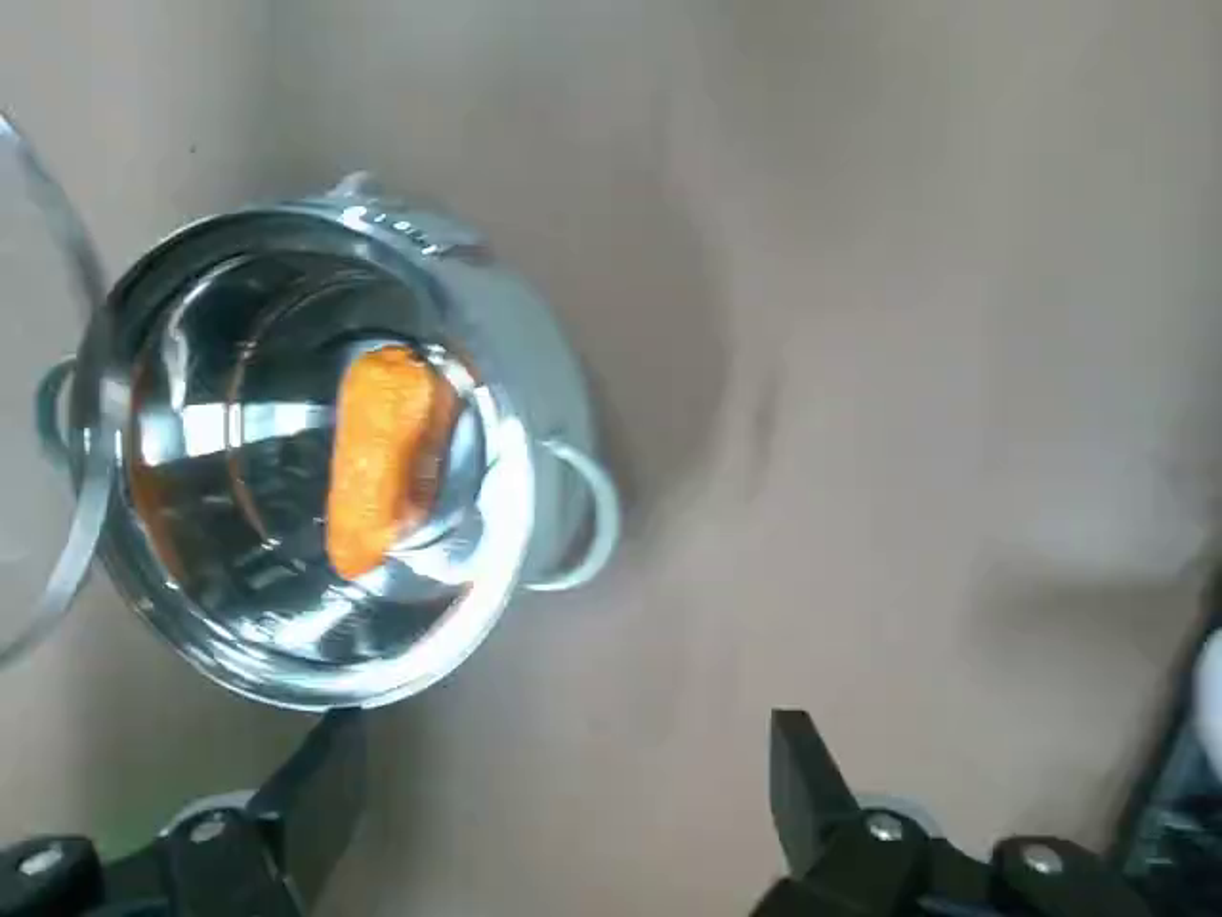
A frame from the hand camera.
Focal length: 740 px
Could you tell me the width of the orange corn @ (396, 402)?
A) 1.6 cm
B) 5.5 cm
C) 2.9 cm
B
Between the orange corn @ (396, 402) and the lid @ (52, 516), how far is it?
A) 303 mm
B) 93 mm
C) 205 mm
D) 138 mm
A
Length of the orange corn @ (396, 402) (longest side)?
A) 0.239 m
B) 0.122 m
B
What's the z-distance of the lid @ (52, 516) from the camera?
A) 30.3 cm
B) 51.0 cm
B
